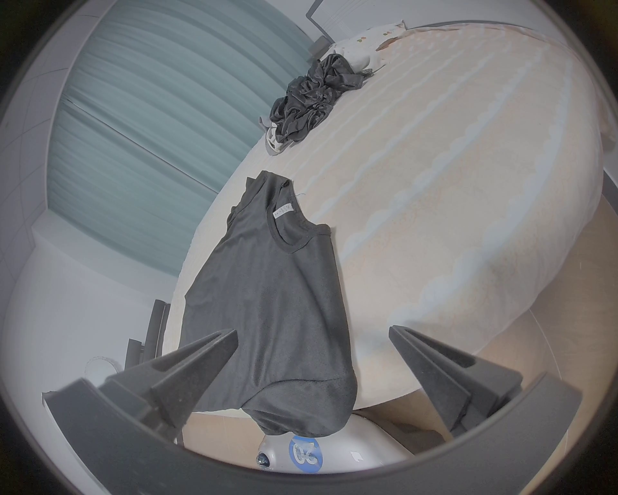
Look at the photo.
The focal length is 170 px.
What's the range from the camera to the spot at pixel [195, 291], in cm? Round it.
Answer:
Roughly 49cm.
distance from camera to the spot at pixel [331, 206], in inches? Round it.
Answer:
Roughly 8in.
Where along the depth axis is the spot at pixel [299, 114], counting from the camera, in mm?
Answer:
Roughly 370mm.
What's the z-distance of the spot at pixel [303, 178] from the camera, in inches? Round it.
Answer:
Roughly 11in.
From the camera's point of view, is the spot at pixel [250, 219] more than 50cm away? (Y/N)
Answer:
N.
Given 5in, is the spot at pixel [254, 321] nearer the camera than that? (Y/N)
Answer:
N.
